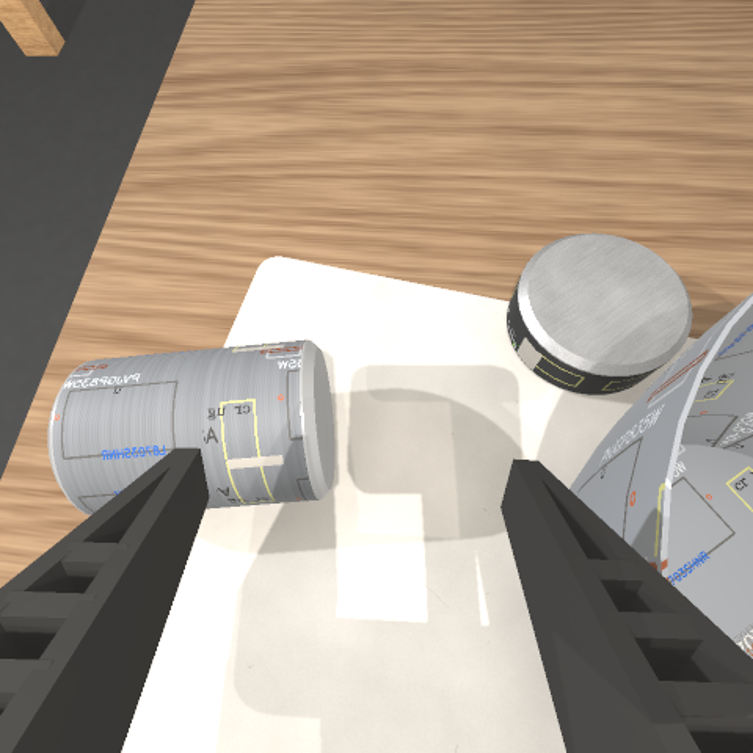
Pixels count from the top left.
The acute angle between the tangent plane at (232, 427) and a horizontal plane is 19 deg.
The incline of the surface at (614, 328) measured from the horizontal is 0 deg.
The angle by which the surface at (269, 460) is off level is 42 deg.
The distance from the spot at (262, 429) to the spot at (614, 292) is 186 mm.
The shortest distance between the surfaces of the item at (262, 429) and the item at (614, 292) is 104 mm.
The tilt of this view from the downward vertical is 23 deg.
